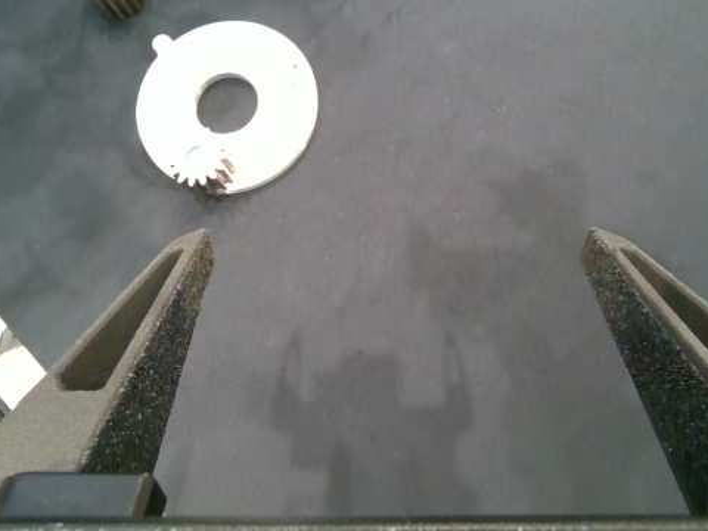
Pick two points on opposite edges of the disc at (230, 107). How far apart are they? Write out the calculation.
Physical size ~ 13.8 cm
Edge pixels: (136, 107), (317, 107)
Size in the image = 317 - 136 = 181 px
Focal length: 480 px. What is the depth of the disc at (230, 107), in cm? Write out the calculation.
Depth = focal length * physical size / size in the image = 480 * 13.8 / 181 = 36.6 cm
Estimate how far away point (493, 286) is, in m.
0.33
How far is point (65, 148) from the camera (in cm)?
37.1
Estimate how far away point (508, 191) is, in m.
0.34
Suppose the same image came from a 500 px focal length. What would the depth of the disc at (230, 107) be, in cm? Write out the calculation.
Depth = focal length * physical size / size in the image = 500 * 13.8 / 181 = 38.1 cm
